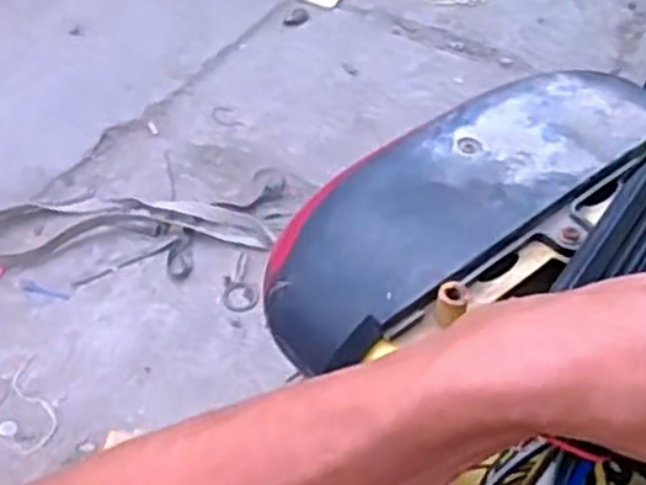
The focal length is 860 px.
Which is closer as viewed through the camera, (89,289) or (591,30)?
(89,289)

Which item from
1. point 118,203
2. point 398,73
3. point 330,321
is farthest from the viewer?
point 398,73

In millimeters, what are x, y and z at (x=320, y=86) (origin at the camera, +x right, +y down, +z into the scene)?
(-4, -261, 1442)

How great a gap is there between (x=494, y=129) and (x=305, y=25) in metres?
1.134

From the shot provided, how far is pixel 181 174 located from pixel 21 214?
23.9 cm

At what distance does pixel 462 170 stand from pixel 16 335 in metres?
0.825

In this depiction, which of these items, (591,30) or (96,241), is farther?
(591,30)

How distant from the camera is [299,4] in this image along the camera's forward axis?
1.585 meters

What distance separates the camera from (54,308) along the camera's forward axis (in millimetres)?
1141

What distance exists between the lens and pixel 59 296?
115.7 cm

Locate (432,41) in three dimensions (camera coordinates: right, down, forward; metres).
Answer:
(0.194, -0.357, 1.522)

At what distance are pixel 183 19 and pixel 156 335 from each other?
2.220 ft

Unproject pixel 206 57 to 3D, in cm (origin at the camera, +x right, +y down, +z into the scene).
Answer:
(-20.1, -31.9, 148.4)

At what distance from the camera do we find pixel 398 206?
0.430 m

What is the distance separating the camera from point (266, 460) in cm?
28.6

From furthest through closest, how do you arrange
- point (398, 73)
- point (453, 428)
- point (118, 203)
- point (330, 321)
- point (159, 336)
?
point (398, 73) → point (118, 203) → point (159, 336) → point (330, 321) → point (453, 428)

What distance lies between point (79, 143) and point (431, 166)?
986 mm

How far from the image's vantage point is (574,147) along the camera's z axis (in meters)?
0.470

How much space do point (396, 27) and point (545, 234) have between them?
3.896 feet

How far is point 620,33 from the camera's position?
1549 mm

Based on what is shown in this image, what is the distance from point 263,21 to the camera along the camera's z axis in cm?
155.3

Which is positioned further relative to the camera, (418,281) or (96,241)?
(96,241)

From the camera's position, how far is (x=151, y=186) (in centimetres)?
130.0
